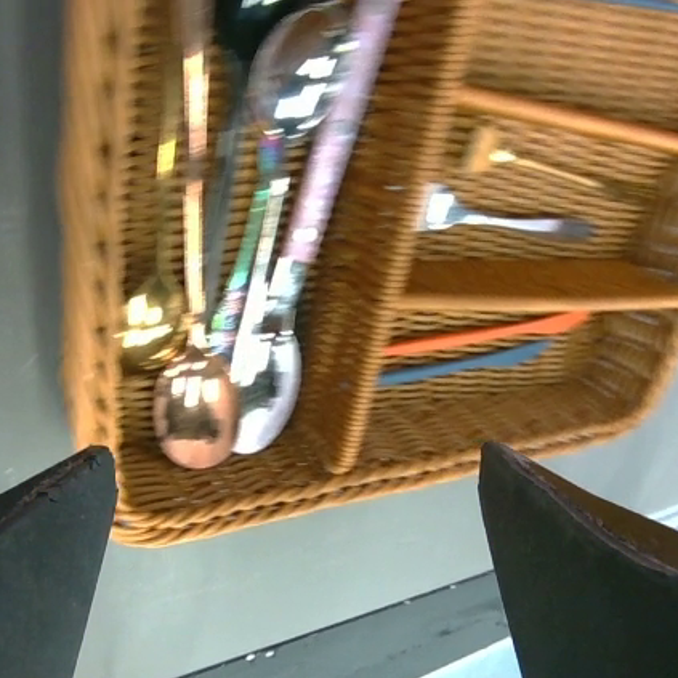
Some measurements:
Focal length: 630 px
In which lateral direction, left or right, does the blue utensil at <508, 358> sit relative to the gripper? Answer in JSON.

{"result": "right"}

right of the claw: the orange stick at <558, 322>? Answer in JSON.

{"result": true}

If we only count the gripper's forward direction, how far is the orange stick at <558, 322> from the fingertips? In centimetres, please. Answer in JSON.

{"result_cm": 21.8}

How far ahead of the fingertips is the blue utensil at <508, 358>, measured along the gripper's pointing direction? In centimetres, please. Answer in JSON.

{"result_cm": 19.3}

